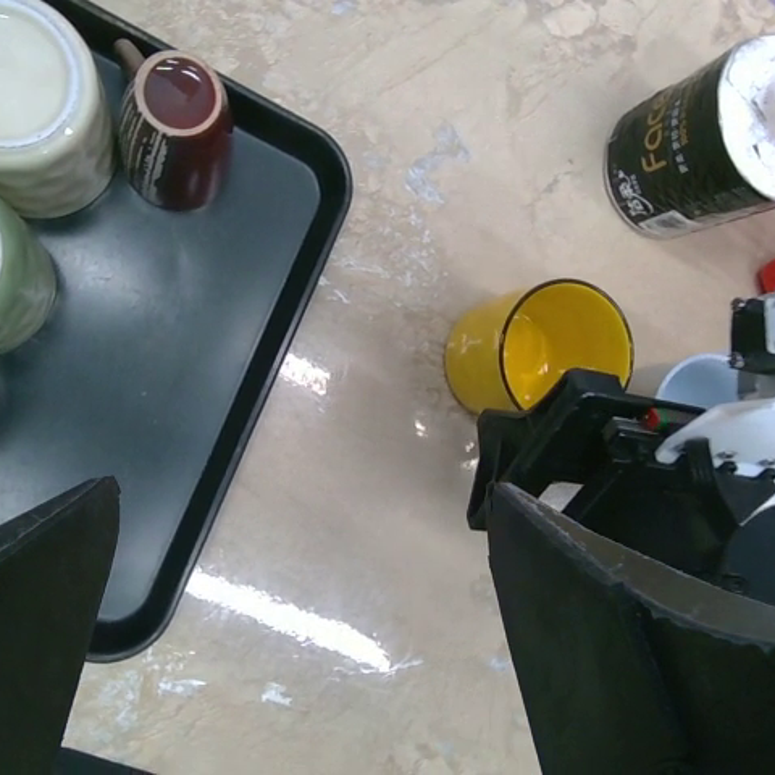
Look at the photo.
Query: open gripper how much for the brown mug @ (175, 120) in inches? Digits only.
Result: 2.2
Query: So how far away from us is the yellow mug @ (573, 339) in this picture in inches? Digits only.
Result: 16.0
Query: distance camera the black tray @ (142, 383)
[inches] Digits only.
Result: 15.0
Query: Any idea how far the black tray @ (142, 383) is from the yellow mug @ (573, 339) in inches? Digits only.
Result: 10.8
